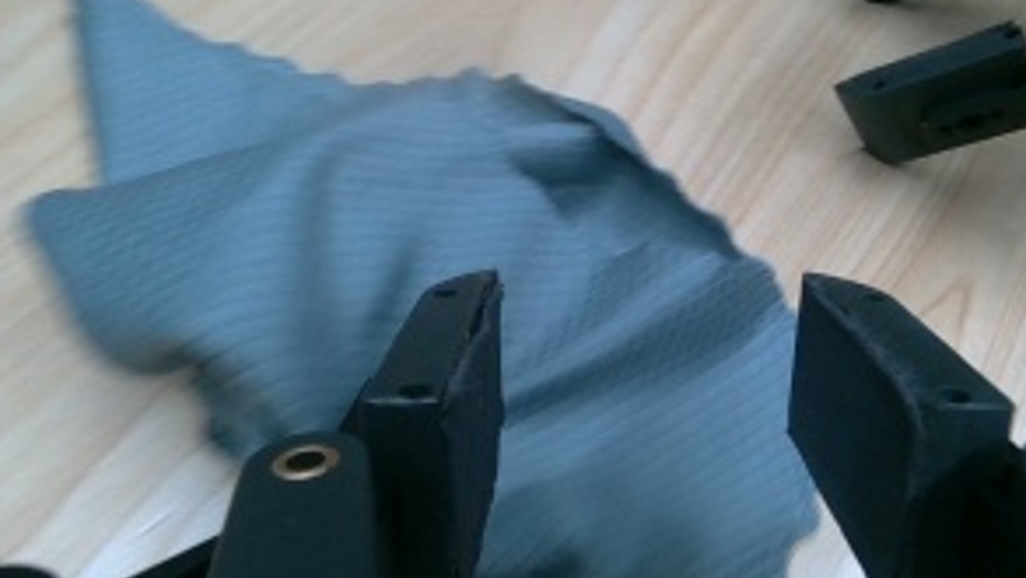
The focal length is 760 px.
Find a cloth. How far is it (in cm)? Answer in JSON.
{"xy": [355, 222], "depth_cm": 13.9}
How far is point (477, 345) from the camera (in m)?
0.085
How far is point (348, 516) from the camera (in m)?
0.061
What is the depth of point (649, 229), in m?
0.167
